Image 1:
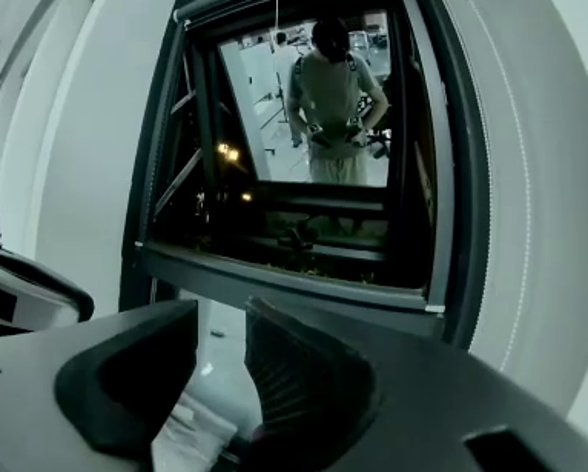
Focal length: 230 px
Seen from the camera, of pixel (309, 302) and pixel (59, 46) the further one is pixel (59, 46).
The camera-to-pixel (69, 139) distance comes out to 12.5 inches.
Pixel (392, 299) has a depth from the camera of 17.4 inches.
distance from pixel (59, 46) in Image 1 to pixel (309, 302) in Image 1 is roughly 69.3 inches
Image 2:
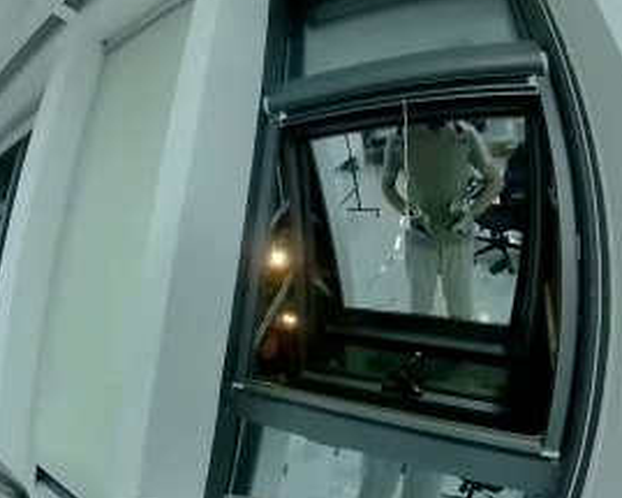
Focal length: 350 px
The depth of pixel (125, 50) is 56.1 inches.
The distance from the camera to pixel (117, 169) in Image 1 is 18.4 inches.
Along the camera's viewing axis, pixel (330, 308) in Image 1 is 18.4 inches out.
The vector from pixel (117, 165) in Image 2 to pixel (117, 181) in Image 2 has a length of 3.1 inches.
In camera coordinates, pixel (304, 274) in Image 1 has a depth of 19.6 inches.
